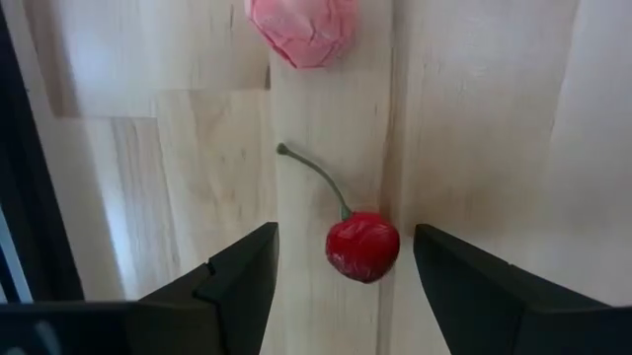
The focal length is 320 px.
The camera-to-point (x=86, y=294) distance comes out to 14.8 cm.
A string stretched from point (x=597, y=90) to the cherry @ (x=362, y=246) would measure 8.2 cm.
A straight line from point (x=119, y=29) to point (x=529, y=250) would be 16.0 cm long.
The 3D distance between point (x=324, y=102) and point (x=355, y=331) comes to 9.3 cm.
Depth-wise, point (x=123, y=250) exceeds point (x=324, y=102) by 3.4 cm.
